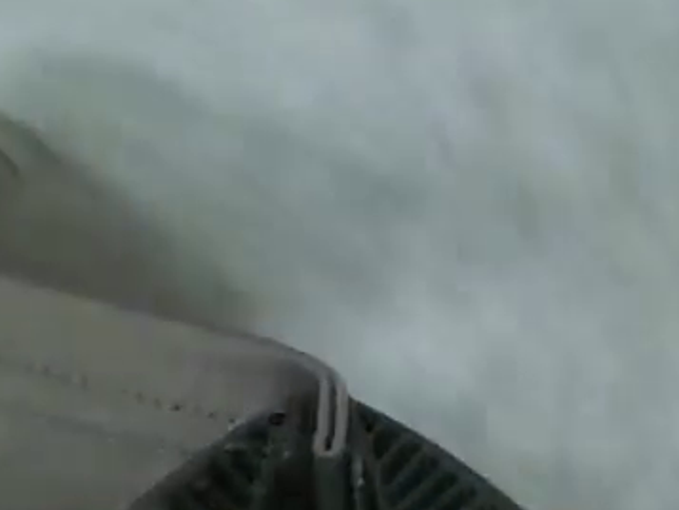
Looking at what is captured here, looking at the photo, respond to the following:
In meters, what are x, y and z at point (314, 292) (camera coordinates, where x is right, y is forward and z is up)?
(-0.006, 0.200, -0.009)

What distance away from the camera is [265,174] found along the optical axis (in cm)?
19.5

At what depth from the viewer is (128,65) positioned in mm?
188

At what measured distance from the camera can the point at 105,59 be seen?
187mm

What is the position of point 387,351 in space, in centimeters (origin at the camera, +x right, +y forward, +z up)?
(1.1, 20.4, -2.3)

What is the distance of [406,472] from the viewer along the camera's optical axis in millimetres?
111

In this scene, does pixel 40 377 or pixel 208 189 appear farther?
pixel 208 189

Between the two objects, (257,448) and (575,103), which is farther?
(575,103)

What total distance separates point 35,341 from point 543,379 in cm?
11.9

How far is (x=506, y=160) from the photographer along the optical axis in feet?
0.669

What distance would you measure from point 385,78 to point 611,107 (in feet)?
0.183

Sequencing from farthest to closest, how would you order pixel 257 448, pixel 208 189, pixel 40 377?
1. pixel 208 189
2. pixel 40 377
3. pixel 257 448

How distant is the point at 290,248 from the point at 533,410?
0.242ft

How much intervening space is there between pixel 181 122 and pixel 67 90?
0.024m

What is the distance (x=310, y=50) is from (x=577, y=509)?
0.132 metres

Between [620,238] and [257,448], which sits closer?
[257,448]

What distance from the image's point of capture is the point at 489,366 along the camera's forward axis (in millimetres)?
209

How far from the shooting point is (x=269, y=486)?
11.0 cm

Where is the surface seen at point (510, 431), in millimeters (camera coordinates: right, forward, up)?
(43, 212, -44)

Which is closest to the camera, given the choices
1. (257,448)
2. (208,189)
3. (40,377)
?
(257,448)

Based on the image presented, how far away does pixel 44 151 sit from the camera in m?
0.187

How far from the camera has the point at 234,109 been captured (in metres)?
0.192

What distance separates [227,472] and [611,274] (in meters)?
0.130
